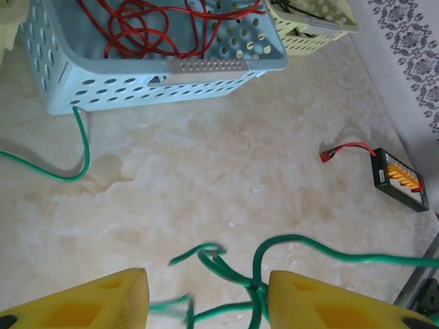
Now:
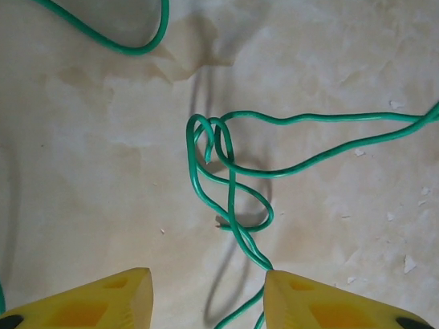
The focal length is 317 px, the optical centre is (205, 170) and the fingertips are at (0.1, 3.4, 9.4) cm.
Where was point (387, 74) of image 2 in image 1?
[246, 171]
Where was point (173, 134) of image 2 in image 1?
[97, 225]
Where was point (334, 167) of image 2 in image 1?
[213, 236]
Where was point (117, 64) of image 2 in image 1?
[60, 187]
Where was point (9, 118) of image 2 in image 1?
out of view
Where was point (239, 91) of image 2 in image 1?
[140, 194]
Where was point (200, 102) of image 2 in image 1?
[113, 203]
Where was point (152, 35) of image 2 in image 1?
[81, 169]
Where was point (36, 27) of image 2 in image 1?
[12, 173]
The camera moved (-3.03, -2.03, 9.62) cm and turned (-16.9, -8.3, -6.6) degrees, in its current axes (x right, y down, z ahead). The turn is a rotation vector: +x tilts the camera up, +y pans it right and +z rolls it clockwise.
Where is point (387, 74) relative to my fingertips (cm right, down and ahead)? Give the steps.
Match in image 1: (246, 171)
Lens distortion: small
Without the rotation = (246, 171) rotated by (16.9, 8.3, 6.6) degrees = (302, 81)
Shift in x = 302 - 387 = -85 px
Pixels from centre = 302 - 205 = 97 px
Depth = (focal length * move right - pixels from centre * move ahead) / shift = (317 * (-3.03) - 97 * 9.62) / (-85) = (-960.51 - 933.14) / (-85) = -1893.65 / (-85) = 22.3 cm
Right of the camera ~ 13.0 cm
Down from the camera ~ -6.8 cm
Offset = (right, down, depth) - fingertips = (13.0, -6.8, 22.3) - (0.1, 3.4, 9.4) = (12.9, -10.2, 12.9) cm
If I closed now, would that point be between the fingertips? no
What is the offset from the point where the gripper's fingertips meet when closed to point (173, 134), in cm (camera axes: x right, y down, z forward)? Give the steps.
Match in image 1: (97, 225)
Lens distortion: small, but the parallax is too slight for a reliable depth
Estimated depth ~ 14.2 cm
Right of the camera = (x - centre x) * depth / focal length = (173 - 205) * 14.2 / 317 = -1.4 cm
Down from the camera = (y - centre y) * depth / focal length = (134 - 170) * 14.2 / 317 = -1.6 cm
Offset = (right, down, depth) - fingertips = (-1.4, -1.6, 14.2) - (0.1, 3.4, 9.4) = (-1.5, -5.0, 4.8) cm
If I closed now, would that point be between the fingertips? no
